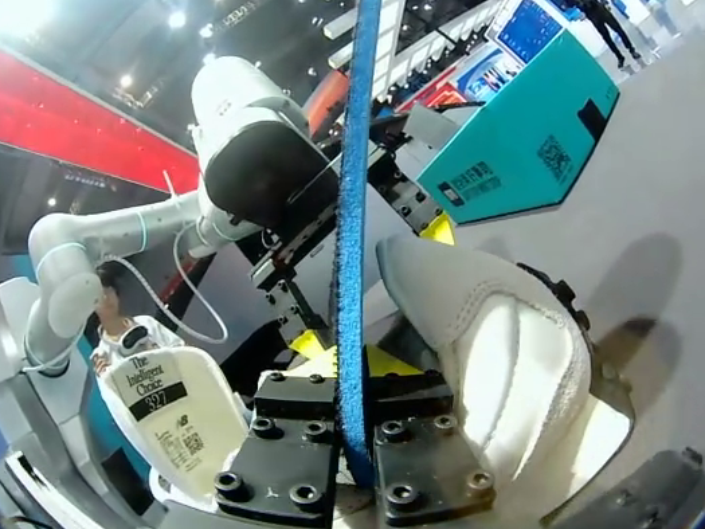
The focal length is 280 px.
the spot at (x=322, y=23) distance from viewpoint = 4.472m
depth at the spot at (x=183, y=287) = 2.837m
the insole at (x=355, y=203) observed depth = 0.074m
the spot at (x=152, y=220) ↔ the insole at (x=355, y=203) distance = 0.621m
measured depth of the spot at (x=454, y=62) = 5.898m
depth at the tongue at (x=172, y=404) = 0.108m
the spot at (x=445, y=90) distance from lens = 5.890m
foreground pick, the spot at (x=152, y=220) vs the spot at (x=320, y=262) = The spot at (x=320, y=262)
